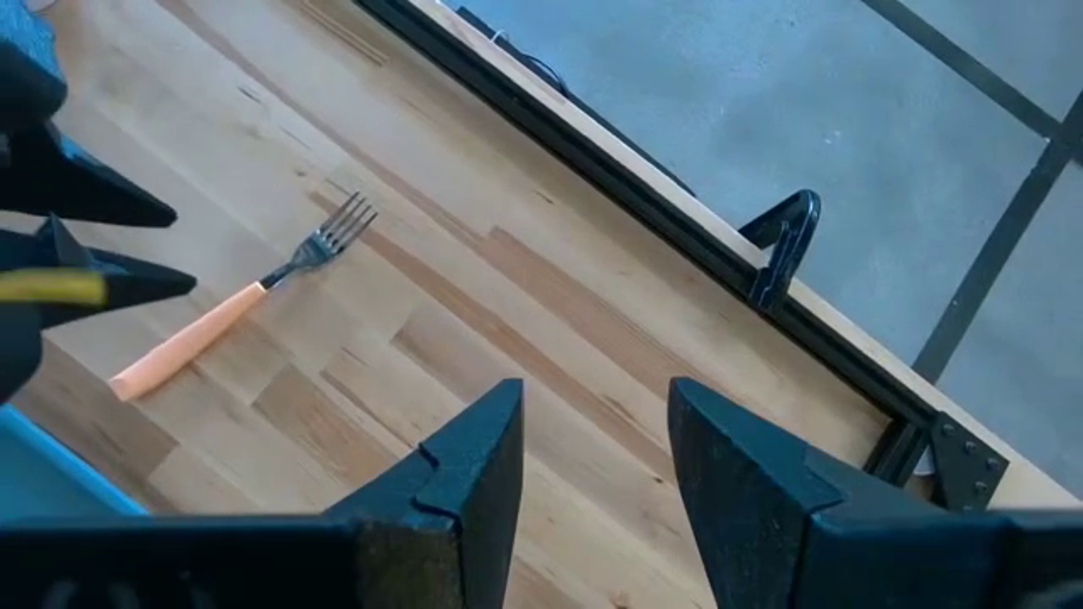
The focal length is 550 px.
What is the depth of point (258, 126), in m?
0.400
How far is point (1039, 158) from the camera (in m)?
1.509
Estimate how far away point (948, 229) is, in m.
1.439
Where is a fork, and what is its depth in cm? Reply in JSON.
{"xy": [325, 244], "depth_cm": 39.1}
